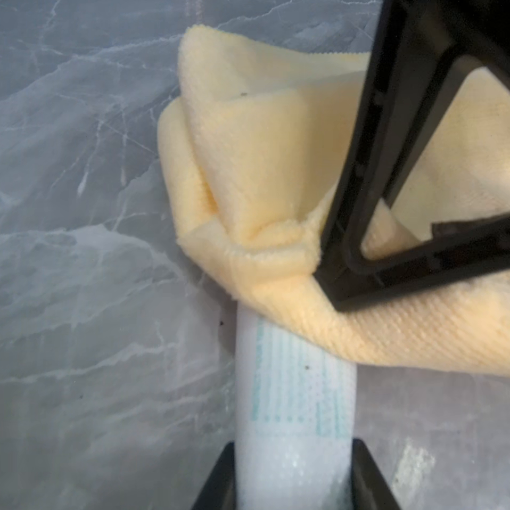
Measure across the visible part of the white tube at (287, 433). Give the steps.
Actual size ≈ 2.9 cm
Edge pixels: (236, 433), (352, 435)
Size in the image = √((352 - 236)² + (435 - 433)²) = 116 px
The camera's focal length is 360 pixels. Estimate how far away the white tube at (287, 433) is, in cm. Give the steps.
Depth = focal length × actual size / size in the image = 360 × 2.9 / 116 = 9.0 cm
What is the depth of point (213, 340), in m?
0.119
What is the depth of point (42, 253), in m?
0.128
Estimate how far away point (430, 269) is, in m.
0.080
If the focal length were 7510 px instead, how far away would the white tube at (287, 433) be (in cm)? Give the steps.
Depth = focal length × actual size / size in the image = 7510 × 2.9 / 116 = 187.8 cm
